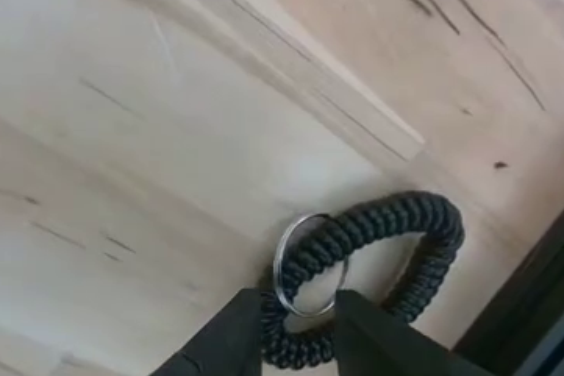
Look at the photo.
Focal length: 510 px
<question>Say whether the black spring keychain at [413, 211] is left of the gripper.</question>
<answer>No.</answer>
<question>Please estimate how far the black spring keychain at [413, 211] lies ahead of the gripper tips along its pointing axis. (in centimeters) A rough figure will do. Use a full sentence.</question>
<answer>Ignoring sideways offset, the black spring keychain at [413, 211] is ahead of the fingertips along the gripper's axis by 2 cm.</answer>
